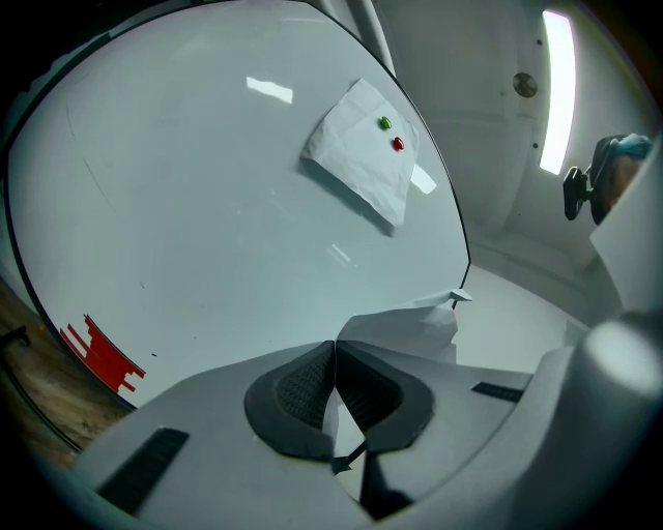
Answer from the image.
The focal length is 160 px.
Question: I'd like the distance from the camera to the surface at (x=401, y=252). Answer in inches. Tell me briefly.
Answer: Seen from the camera, the surface at (x=401, y=252) lies at a depth of 11.5 in.

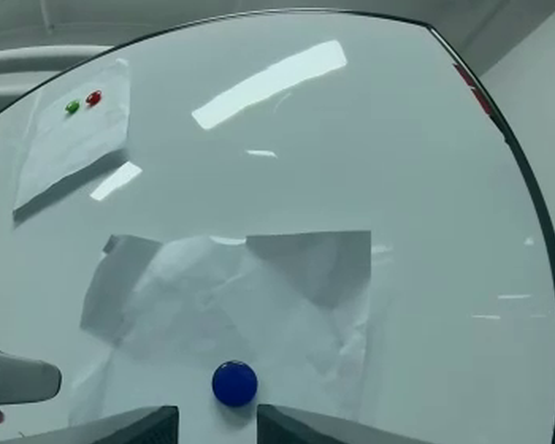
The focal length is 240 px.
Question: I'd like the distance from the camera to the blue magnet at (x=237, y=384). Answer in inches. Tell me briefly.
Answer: Seen from the camera, the blue magnet at (x=237, y=384) lies at a depth of 4.8 in.

